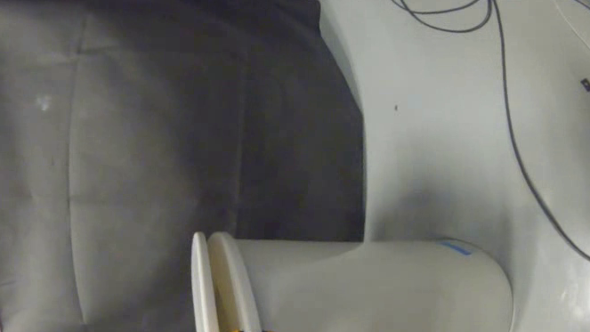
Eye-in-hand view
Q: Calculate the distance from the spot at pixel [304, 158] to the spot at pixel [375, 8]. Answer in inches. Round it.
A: ~17 inches.
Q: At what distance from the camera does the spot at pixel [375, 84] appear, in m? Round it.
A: ~0.55 meters.
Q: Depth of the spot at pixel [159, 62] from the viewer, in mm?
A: ~446 millimeters.
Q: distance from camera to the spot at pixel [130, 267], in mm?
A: ~411 millimeters.
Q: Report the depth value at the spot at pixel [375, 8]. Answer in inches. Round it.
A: ~20 inches.
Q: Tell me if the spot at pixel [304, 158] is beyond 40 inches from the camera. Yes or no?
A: No.
